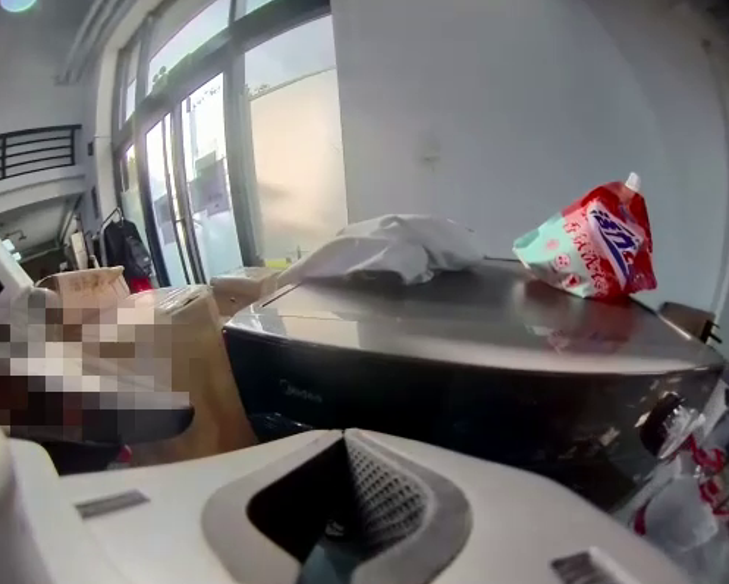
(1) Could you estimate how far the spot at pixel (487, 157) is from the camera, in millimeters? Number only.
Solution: 806
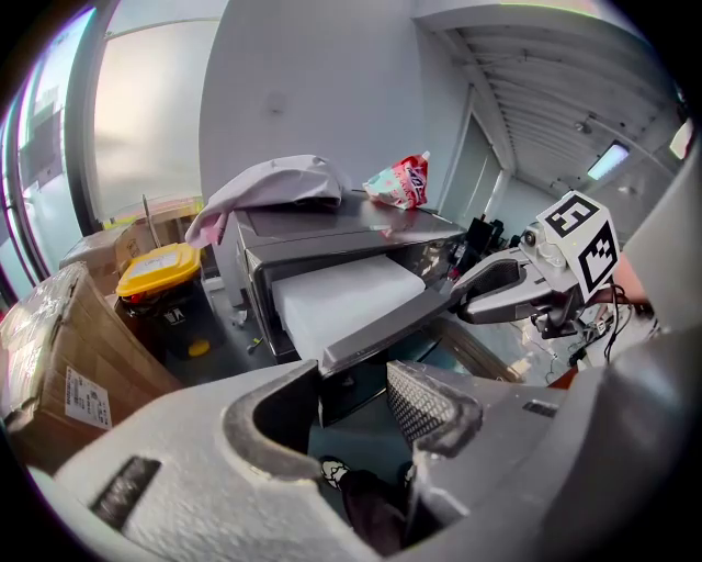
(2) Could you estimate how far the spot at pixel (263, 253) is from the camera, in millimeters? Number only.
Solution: 143
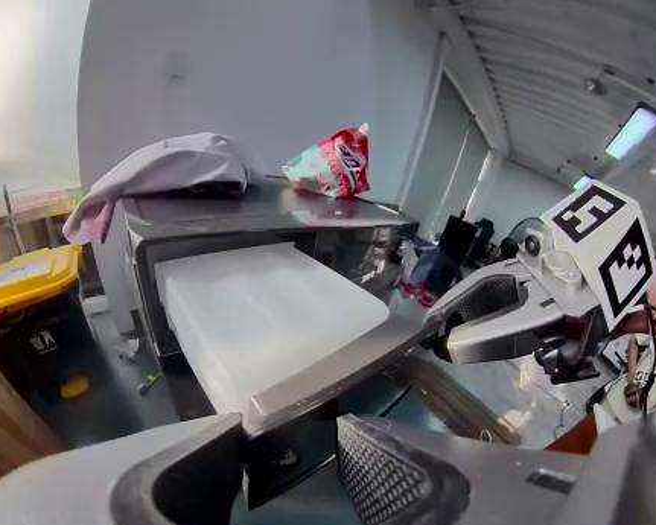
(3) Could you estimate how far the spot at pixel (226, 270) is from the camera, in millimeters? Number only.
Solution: 201
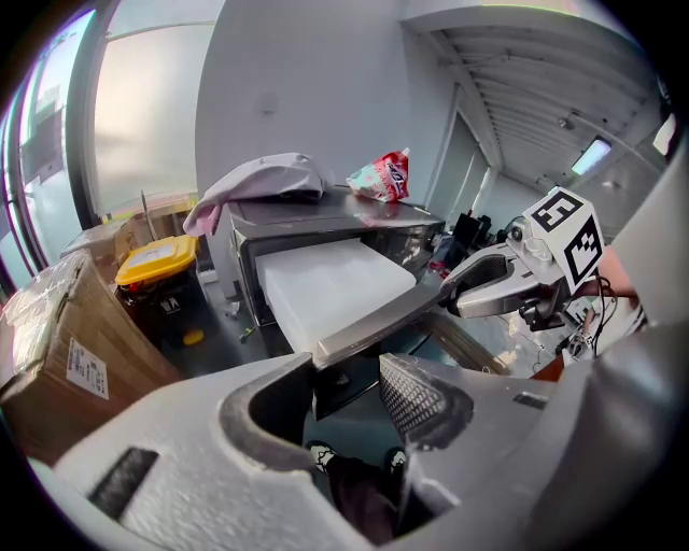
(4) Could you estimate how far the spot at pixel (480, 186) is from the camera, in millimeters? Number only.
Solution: 3479
